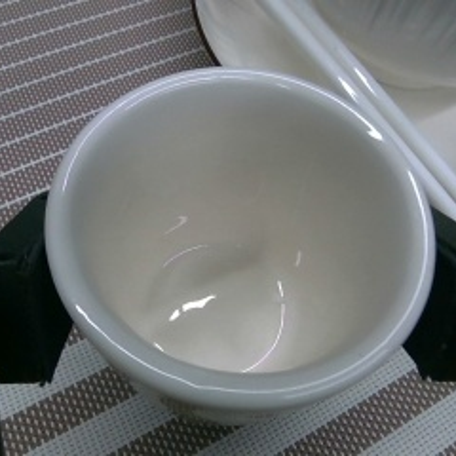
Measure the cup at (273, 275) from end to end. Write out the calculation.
Physical size ≈ 7.2 cm
Edge pixels: (114, 103), (364, 374)
Apparent size = √((364 - 114)² + (374 - 103)²) = 369 px
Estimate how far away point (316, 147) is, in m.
0.098
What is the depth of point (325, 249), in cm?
10.4
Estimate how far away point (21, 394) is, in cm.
12.4
